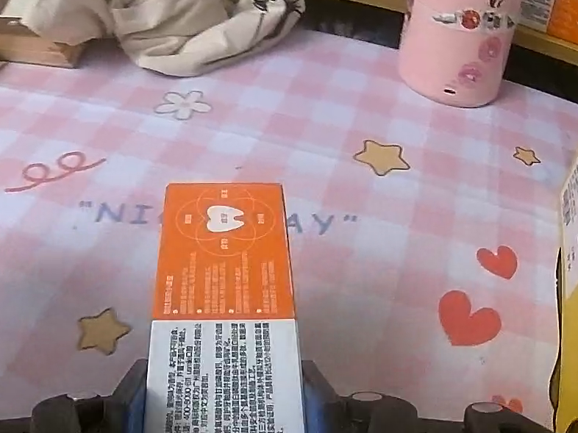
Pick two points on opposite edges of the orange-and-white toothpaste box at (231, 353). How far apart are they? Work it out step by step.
Real span ≈ 3.5 cm
Edges: (148, 353), (299, 353)
Apparent span = 299 - 148 = 151 px
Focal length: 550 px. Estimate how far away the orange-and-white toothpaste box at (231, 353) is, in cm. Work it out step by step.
Depth = focal length × real span / apparent span = 550 × 3.5 / 151 = 12.7 cm
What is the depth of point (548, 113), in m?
0.38
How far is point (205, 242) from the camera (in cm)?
15.0
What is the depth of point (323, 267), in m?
0.28
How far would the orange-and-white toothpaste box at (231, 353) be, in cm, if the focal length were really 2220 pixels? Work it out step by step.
Depth = focal length × real span / apparent span = 2220 × 3.5 / 151 = 51.5 cm
